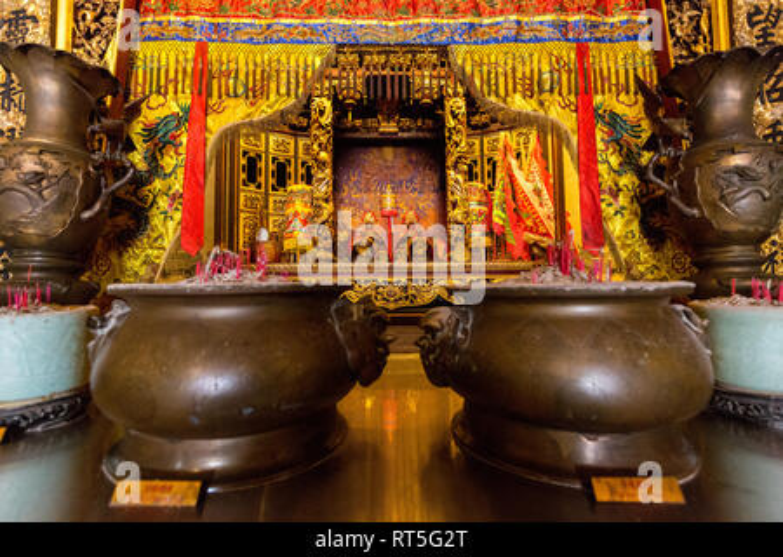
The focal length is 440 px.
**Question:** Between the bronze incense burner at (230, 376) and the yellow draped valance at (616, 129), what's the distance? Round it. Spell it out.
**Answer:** one hundred fifty-nine centimetres

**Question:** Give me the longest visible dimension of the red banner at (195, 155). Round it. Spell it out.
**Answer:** seventy-eight centimetres

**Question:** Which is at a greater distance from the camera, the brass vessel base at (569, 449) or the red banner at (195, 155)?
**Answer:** the red banner

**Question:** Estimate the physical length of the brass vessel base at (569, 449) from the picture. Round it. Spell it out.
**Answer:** fifty-one centimetres

